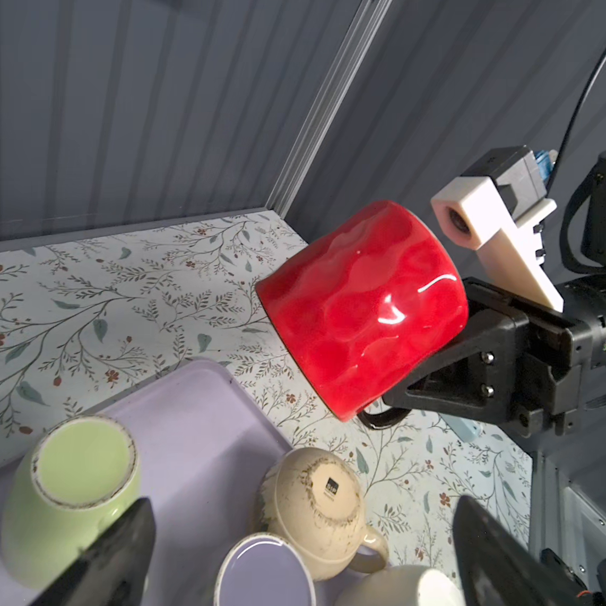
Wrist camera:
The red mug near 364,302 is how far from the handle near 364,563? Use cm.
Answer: 29.1
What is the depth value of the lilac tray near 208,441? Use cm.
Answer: 37.7
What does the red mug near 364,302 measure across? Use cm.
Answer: 8.3
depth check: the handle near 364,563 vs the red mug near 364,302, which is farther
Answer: handle
